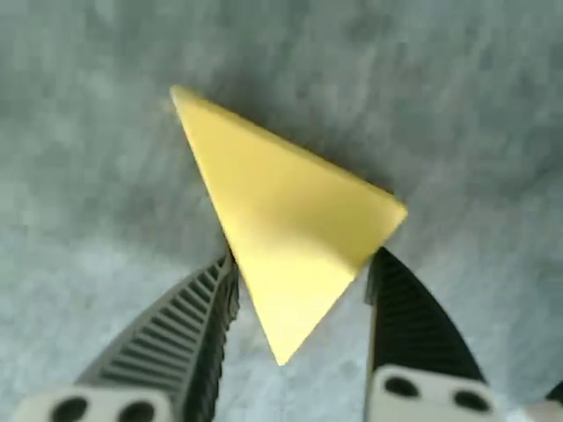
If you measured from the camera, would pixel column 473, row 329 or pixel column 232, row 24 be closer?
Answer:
pixel column 232, row 24
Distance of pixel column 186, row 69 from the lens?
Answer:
9.0cm
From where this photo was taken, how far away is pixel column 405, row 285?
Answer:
10.6cm
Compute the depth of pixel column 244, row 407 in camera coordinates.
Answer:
16.1cm
